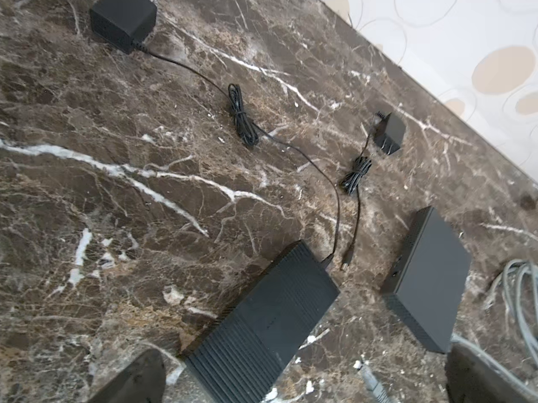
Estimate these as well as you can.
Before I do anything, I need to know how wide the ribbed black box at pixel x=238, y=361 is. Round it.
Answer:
Approximately 7 cm.
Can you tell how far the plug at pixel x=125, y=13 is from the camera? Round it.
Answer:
Approximately 26 cm.
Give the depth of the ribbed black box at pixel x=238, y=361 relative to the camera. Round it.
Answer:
Approximately 22 cm.
